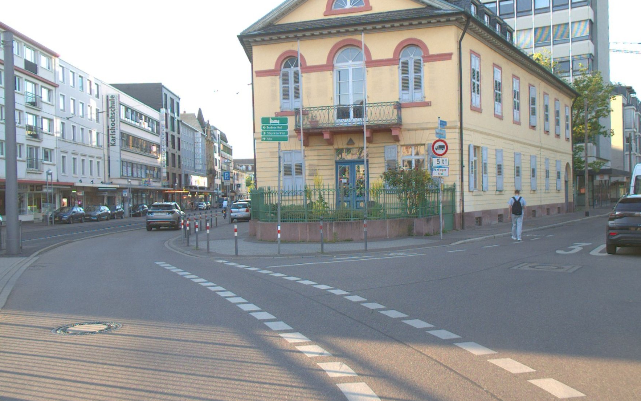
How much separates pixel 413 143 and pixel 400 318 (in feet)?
62.9

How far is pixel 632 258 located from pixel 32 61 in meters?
55.6

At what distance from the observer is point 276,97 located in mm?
27771

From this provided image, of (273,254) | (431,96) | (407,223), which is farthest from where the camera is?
(431,96)

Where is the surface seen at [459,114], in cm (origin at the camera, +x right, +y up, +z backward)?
(608, 359, -2562)

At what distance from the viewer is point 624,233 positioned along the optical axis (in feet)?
47.2

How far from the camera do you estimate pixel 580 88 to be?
49.4 metres

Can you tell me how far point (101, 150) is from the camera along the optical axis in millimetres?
70923

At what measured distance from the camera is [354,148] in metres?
28.5

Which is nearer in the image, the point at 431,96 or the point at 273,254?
the point at 273,254

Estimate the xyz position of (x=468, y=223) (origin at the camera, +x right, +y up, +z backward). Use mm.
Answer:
(6613, -997, -26257)

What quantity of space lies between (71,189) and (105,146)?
1166cm

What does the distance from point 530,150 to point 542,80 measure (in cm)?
555

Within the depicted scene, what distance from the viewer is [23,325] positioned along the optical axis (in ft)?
22.6

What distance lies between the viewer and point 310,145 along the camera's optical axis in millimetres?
27272

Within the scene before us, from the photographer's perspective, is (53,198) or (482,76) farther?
(53,198)

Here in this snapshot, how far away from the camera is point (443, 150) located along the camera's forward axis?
68.0ft

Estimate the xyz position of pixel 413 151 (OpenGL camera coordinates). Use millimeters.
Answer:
(4147, 2092, -26054)

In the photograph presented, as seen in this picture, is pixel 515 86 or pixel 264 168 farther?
pixel 515 86

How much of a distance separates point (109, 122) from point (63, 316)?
232 feet

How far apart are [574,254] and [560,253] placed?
307 mm

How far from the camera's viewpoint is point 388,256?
592 inches

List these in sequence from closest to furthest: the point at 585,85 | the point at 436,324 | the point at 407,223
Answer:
the point at 436,324 → the point at 407,223 → the point at 585,85
